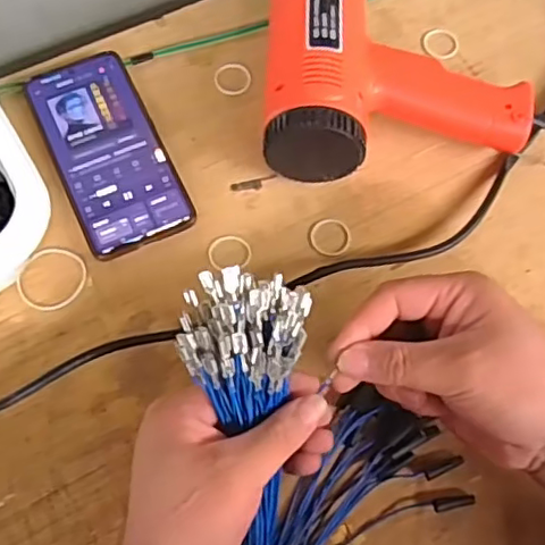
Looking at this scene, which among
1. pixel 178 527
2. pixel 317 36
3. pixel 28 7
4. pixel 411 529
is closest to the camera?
pixel 178 527

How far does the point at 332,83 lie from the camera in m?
0.458

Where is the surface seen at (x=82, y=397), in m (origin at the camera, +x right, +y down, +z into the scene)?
(-0.123, 0.081, 0.436)

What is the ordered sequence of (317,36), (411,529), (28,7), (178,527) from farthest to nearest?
1. (28,7)
2. (317,36)
3. (411,529)
4. (178,527)

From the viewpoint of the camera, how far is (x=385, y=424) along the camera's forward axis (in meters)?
0.424

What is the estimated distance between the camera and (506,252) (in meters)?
0.483

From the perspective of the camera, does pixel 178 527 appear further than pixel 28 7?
No

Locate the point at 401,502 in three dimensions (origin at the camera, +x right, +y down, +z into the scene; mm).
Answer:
(79, 141, 410)

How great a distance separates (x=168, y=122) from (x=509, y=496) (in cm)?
35.7

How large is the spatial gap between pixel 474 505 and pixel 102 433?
0.235 m

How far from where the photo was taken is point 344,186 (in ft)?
1.669

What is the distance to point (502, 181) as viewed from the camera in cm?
50.1

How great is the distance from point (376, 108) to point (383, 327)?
194 millimetres

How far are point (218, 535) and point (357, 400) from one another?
133 millimetres

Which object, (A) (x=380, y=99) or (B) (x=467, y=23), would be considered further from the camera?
(B) (x=467, y=23)

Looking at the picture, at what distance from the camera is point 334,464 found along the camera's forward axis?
0.417m

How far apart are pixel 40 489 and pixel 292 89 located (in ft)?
0.993

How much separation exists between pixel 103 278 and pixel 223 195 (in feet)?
0.345

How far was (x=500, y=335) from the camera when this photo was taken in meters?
0.338

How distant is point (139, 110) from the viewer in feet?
1.704

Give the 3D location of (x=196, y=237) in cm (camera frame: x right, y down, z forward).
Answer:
(-5.4, -2.4, 48.4)

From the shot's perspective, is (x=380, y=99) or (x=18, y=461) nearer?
(x=18, y=461)

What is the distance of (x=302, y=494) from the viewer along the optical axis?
0.398m
